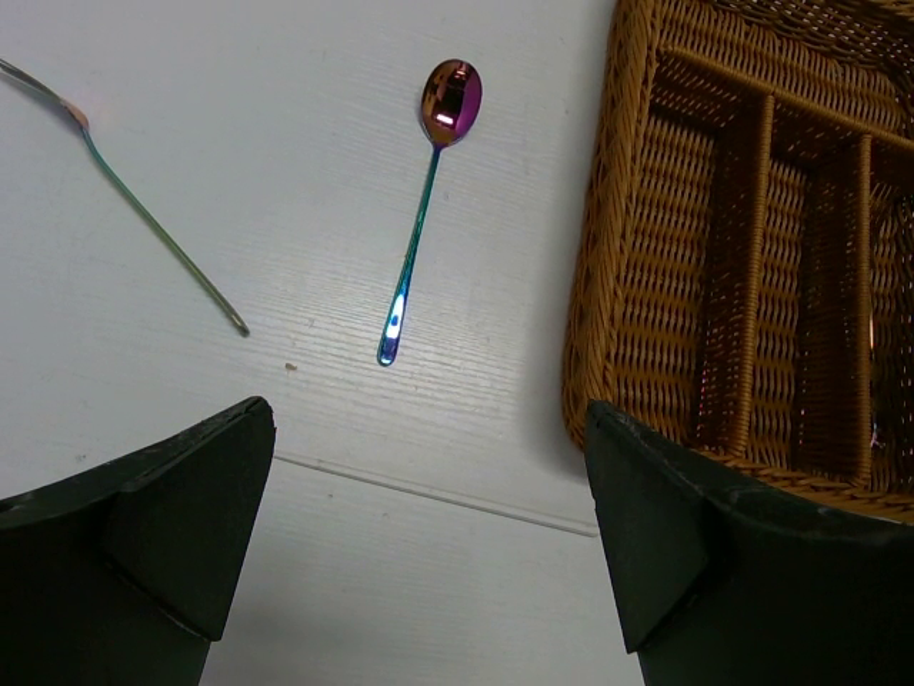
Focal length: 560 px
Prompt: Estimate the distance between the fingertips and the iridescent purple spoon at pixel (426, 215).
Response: 24.8 centimetres.

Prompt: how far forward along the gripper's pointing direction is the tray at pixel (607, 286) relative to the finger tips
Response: 14.6 centimetres.

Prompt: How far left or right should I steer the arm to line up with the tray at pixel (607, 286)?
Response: Right 9.5 centimetres.

